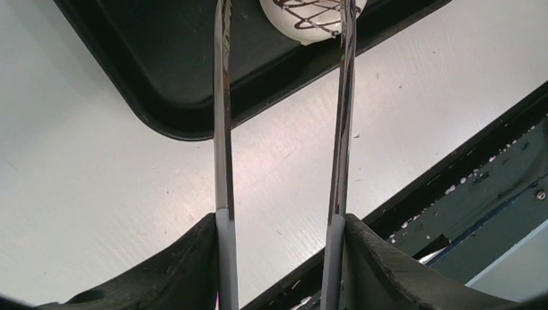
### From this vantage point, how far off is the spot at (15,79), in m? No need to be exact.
0.21 metres.

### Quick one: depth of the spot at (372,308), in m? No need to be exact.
0.09 metres.

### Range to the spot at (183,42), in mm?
233 millimetres.

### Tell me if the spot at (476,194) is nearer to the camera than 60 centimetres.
Yes.

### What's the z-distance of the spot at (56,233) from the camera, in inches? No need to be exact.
10 inches.

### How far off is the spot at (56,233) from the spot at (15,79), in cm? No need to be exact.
10 centimetres.

